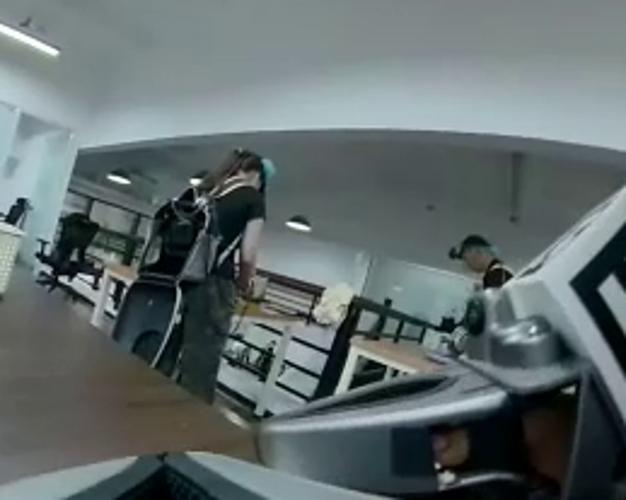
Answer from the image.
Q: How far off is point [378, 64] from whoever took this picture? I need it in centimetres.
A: Approximately 271.1 cm
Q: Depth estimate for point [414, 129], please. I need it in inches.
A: Approximately 99.6 in
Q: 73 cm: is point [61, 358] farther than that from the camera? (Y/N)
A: N
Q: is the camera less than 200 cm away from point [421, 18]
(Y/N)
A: N
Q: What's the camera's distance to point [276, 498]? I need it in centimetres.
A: Approximately 7.3 cm
